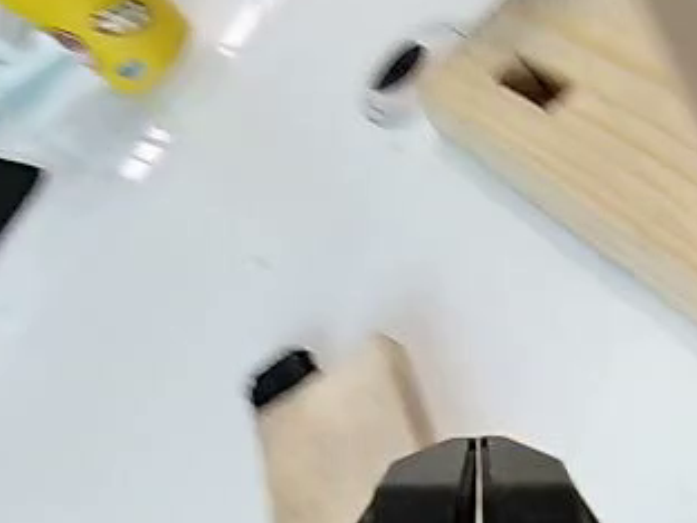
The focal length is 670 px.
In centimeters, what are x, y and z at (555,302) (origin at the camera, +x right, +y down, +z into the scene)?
(6.8, 1.2, 21.8)

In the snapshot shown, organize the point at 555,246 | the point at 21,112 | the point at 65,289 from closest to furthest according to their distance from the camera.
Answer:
the point at 555,246 < the point at 65,289 < the point at 21,112

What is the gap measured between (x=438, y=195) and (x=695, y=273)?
123 mm

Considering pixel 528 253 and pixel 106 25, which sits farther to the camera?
pixel 106 25

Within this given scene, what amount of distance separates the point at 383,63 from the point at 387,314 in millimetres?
139

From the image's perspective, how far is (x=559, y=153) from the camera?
0.223m

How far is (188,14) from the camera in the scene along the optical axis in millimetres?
538

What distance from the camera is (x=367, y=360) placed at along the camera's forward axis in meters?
0.236

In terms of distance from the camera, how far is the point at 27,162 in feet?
1.861

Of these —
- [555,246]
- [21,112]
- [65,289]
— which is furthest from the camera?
[21,112]

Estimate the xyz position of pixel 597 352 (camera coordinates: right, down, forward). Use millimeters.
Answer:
(76, 26, 198)

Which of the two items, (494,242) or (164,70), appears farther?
(164,70)

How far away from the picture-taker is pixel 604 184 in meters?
0.206

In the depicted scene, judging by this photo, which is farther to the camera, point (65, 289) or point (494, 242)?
point (65, 289)

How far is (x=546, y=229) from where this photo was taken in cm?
23.8

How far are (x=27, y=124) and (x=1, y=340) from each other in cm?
22.6

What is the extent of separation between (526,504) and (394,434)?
0.145 meters

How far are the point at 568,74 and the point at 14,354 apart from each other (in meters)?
0.345

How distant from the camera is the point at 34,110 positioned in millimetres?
619

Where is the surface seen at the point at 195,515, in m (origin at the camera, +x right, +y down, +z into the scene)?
(-0.061, 0.100, 0.267)

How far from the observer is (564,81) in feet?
0.786

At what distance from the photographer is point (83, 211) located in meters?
0.471

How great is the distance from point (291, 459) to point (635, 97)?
0.163 meters
